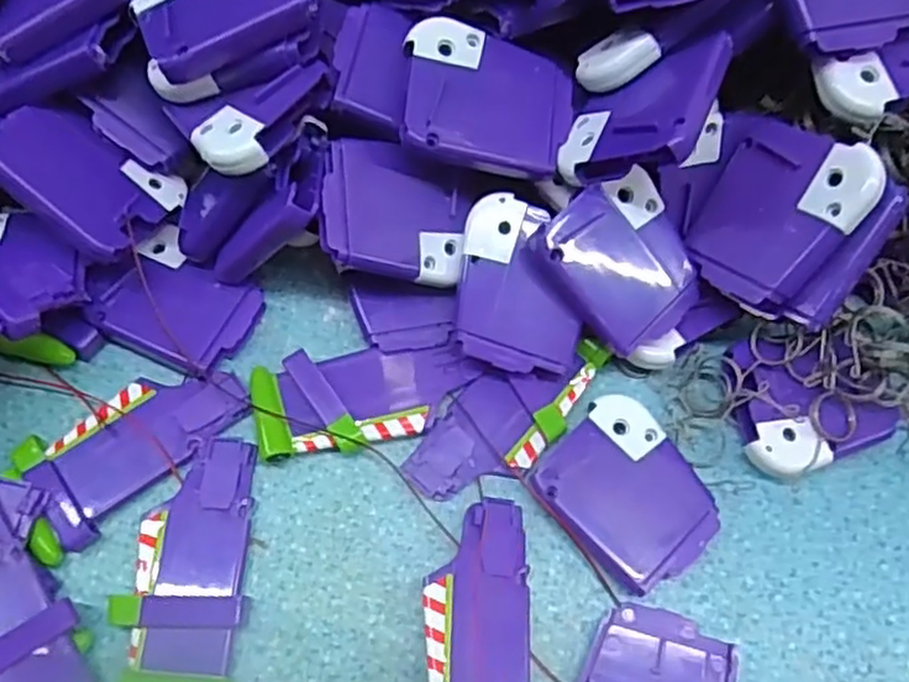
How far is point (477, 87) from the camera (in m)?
0.270
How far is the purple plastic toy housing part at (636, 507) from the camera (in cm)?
27.6
